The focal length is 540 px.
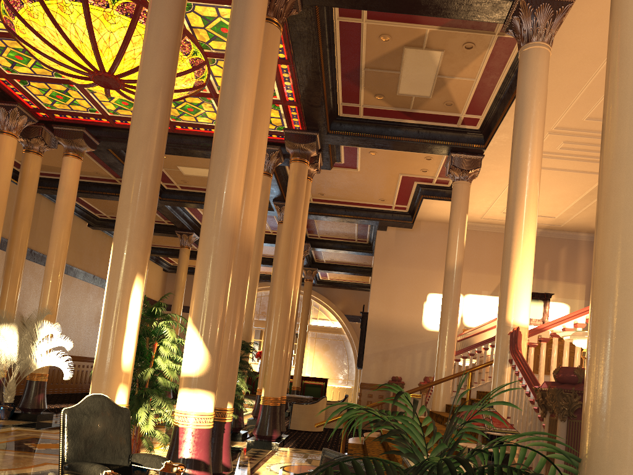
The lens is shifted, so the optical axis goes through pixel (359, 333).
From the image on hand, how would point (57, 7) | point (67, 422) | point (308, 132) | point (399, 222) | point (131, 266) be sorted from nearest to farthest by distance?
point (67, 422) → point (131, 266) → point (57, 7) → point (308, 132) → point (399, 222)

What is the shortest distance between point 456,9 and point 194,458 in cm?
590

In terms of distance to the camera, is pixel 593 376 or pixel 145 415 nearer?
pixel 593 376

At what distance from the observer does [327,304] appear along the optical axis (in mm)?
26900

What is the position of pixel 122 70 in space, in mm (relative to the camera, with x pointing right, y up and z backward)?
(-3614, 3943, -8078)

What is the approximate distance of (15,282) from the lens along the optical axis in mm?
10759

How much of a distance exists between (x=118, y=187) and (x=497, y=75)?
11.2 meters

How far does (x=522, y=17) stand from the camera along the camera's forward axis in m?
6.20

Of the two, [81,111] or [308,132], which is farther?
[81,111]

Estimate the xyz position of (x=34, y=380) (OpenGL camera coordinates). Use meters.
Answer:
(-6.33, -0.93, -10.50)

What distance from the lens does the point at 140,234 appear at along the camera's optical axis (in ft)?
16.8

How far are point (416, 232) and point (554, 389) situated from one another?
12606 mm

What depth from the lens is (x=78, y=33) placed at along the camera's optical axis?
24.5 feet

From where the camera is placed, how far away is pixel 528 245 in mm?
5969

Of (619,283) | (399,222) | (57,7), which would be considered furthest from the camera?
(399,222)

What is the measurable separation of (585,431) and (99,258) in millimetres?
21403

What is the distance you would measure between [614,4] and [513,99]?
711cm

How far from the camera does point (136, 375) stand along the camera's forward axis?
574 centimetres

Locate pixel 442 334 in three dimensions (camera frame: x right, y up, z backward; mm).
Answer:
(1597, -19, -10204)

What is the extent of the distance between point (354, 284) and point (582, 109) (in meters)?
17.8

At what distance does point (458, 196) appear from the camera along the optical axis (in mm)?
10419

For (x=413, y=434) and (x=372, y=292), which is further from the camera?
(x=372, y=292)

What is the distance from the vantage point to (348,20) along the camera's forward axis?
23.9 feet
